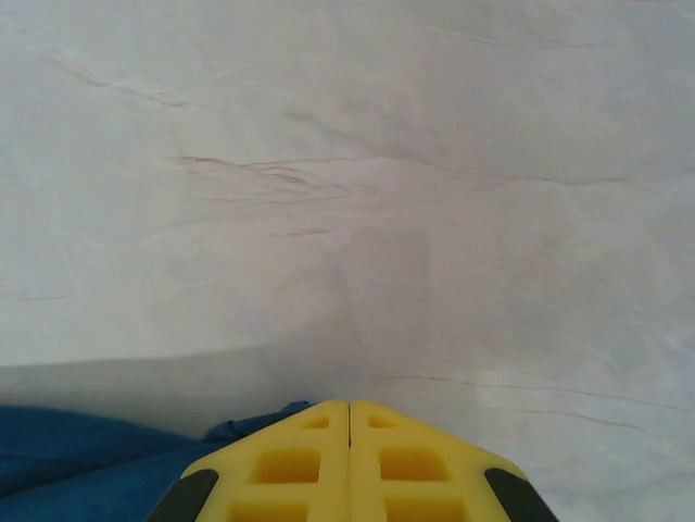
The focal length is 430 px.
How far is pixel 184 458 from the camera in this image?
4.24 inches

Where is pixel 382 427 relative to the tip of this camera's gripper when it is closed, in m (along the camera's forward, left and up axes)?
(-0.015, -0.006, 0.005)

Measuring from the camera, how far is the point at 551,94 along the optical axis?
11.1cm

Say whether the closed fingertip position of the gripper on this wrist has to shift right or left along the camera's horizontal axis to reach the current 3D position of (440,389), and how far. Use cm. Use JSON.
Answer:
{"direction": "right", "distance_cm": 2.4}

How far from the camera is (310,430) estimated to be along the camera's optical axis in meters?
0.075

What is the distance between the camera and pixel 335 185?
114mm

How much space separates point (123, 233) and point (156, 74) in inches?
1.78

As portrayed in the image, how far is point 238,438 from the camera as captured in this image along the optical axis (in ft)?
0.369

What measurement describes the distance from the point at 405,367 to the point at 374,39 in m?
0.088

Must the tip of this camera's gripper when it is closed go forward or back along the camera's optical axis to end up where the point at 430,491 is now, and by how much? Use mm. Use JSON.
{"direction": "back", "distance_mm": 35}

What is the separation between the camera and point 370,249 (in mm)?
114

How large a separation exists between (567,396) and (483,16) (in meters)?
0.102

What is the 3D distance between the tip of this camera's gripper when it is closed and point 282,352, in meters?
0.030

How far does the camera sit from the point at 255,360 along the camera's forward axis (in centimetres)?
11.5

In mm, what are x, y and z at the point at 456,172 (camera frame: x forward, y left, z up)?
(112, -30, 24)

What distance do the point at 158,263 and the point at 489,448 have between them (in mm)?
102

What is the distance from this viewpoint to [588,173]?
0.362ft

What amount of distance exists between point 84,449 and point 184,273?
0.176ft

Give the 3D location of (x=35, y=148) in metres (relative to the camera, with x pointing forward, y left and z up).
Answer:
(0.120, 0.087, 0.032)

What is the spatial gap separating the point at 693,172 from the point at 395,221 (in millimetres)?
77

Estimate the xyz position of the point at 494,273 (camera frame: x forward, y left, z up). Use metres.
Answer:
(0.112, -0.040, -0.003)

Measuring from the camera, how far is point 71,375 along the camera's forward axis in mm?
119
